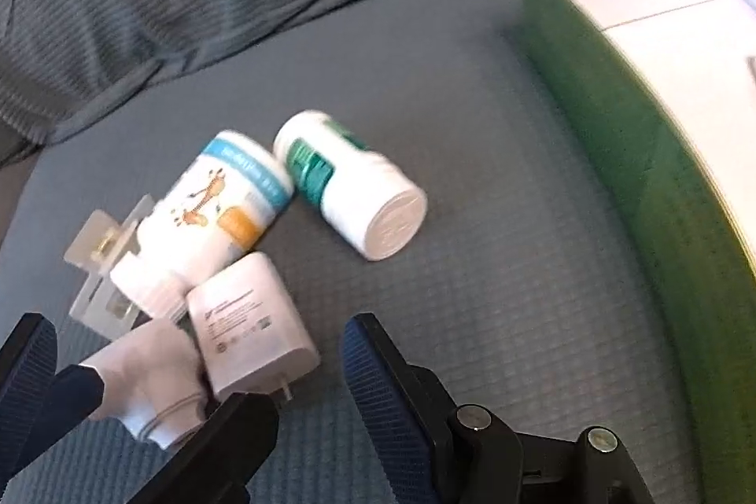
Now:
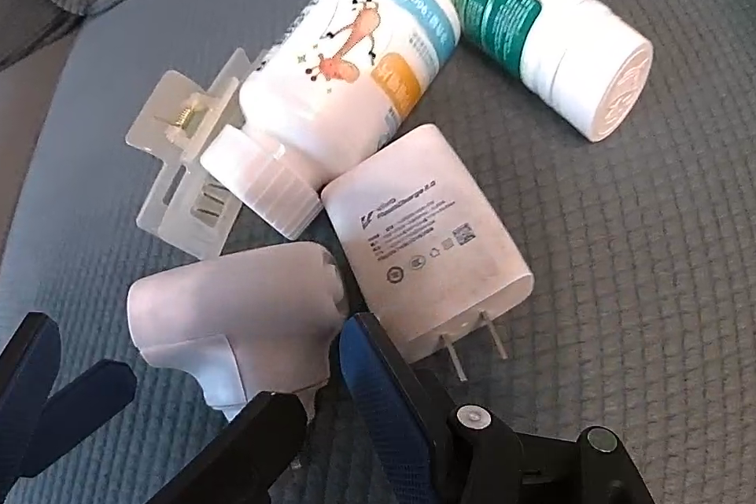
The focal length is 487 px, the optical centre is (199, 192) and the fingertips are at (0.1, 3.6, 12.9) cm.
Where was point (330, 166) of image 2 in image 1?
[190, 280]
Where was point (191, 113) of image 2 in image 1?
[107, 242]
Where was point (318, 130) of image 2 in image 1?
[182, 258]
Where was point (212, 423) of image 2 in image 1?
[146, 453]
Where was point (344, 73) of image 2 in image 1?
[198, 221]
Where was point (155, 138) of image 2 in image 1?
[83, 258]
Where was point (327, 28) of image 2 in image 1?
[190, 191]
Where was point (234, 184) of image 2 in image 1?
[130, 292]
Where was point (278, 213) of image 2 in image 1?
[156, 311]
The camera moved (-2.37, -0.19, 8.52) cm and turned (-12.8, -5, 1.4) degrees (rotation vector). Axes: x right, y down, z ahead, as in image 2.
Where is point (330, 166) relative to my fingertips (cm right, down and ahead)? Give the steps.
In image 1: (190, 280)
Lens distortion: small
With the camera's turn undone = (190, 280) rotated by (12.8, 5, -1.4) degrees = (233, 170)
Disparity in x = 233 - 330 = -97 px
Pixels from centre = 233 - 199 = 34 px
Depth = (focal length * move right - pixels from centre * move ahead) / disparity = (487 * (-2.37) - 34 * 8.52) / (-97) = (-1154.19 - 289.68) / (-97) = -1443.87 / (-97) = 14.9 cm
Right of the camera = (x - centre x) * depth / focal length = (330 - 199) * 14.9 / 487 = 4.0 cm
Down from the camera = (y - centre y) * depth / focal length = (166 - 192) * 14.9 / 487 = -0.8 cm
From the fingertips = (right, down, depth) - fingertips = (4.0, -0.8, 14.9) - (0.1, 3.6, 12.9) = (3.9, -4.4, 2.0) cm
Between the fingers? no
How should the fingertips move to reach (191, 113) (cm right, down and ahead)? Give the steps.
In image 1: (107, 242)
Lens distortion: small
With the camera's turn undone = (107, 242) rotated by (12.8, 5, -1.4) degrees = (150, 134)
Disparity in x = 150 - 191 = -41 px
Pixels from centre = 150 - 199 = -49 px
Depth = (focal length * move right - pixels from centre * move ahead) / disparity = (487 * (-2.37) - (-49) * 8.52) / (-41) = (-1154.19 - (-417.48)) / (-41) = -736.71 / (-41) = 18.0 cm
Right of the camera = (x - centre x) * depth / focal length = (191 - 199) * 18.0 / 487 = -0.3 cm
Down from the camera = (y - centre y) * depth / focal length = (113 - 192) * 18.0 / 487 = -2.9 cm
From the fingertips = (right, down, depth) - fingertips = (-0.3, -2.9, 18.0) - (0.1, 3.6, 12.9) = (-0.4, -6.5, 5.1) cm
Between the fingers? no
